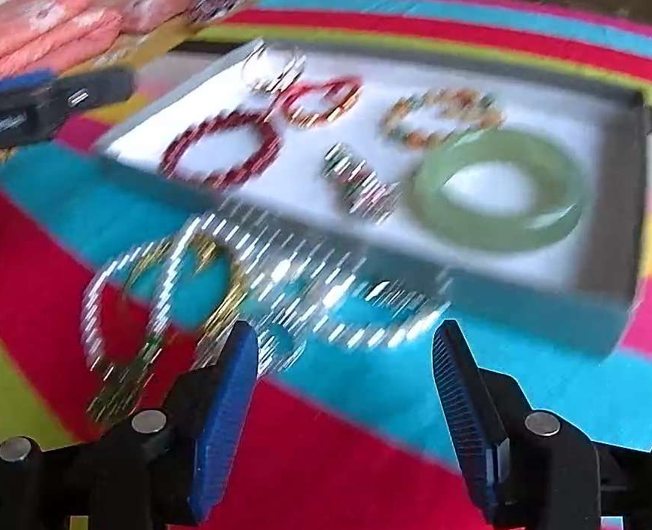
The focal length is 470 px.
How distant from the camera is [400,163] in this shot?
0.241 meters

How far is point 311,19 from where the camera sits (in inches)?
18.43

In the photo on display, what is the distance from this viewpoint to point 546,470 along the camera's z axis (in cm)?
6.3

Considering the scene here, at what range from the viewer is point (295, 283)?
0.189m

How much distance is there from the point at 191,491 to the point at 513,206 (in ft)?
0.613

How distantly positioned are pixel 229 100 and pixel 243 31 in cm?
20.1

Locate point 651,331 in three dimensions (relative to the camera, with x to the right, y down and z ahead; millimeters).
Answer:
(126, 29, 148)

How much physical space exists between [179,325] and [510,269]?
0.140 meters

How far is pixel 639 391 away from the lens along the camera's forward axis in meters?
0.134

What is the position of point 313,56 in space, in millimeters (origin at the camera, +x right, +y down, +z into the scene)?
(-10, -157, 328)

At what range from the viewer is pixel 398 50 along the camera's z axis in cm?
29.0

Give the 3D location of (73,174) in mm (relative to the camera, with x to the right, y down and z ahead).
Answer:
(-187, -63, 303)

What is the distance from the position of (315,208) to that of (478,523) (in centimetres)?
15.9

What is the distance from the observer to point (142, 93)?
1.274 feet

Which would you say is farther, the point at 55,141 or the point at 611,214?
the point at 55,141

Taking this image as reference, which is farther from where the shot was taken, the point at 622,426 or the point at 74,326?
the point at 74,326

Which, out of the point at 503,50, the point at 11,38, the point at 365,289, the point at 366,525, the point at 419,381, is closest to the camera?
the point at 366,525

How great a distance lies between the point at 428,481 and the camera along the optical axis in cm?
13.2

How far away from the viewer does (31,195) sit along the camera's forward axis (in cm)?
29.6

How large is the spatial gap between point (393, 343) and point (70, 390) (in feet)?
0.448

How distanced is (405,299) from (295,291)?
43 mm

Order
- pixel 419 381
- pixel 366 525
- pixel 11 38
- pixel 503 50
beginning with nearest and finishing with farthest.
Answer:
pixel 366 525, pixel 419 381, pixel 503 50, pixel 11 38
